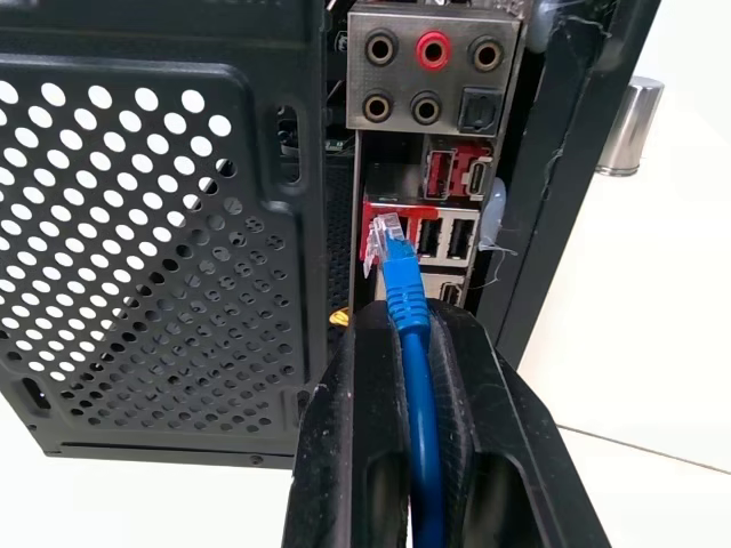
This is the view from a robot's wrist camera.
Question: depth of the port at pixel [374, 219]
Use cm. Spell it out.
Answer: Thirteen centimetres

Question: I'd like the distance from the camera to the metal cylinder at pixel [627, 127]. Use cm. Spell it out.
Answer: Thirty-nine centimetres

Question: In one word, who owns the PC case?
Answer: Unknown

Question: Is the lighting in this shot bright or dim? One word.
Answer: Bright

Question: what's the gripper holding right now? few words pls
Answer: A blue ethernet cable

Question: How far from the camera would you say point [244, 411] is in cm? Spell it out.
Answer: Eighteen centimetres

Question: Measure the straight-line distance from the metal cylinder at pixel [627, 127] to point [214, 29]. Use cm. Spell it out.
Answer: Forty centimetres

